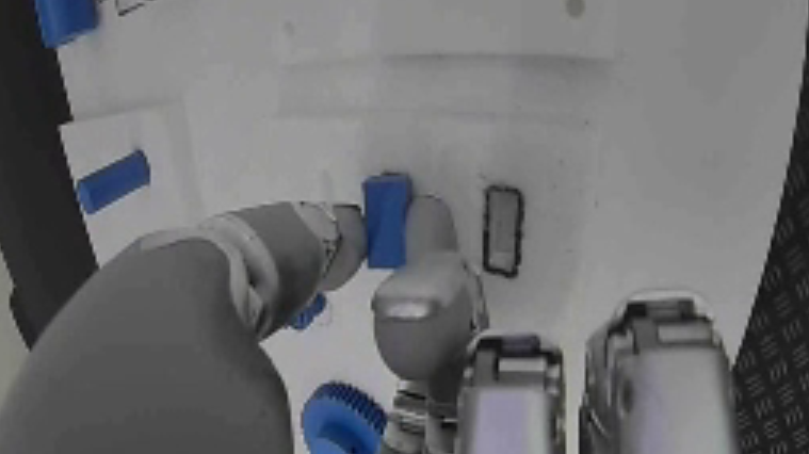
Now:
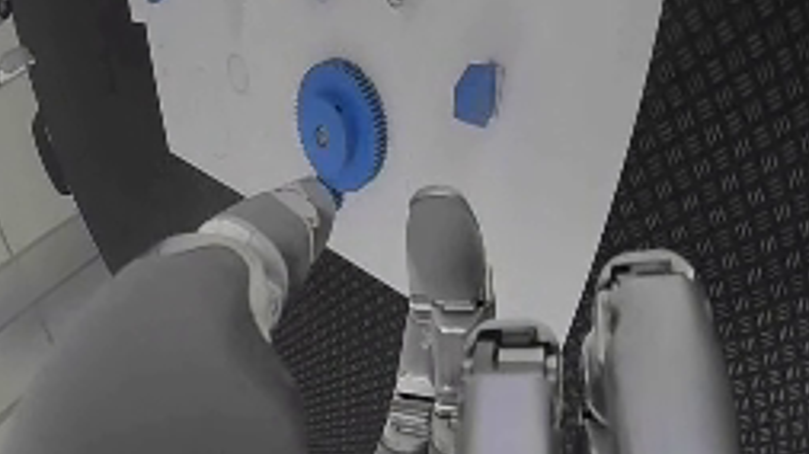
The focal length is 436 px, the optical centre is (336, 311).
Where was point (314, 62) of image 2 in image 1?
[318, 385]
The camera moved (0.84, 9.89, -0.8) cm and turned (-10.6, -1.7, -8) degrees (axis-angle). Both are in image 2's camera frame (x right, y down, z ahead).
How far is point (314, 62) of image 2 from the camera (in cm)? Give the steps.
Same point in image 1: (318, 385)
Lens distortion: too large to triangulate
Depth by eye: about 23.2 cm
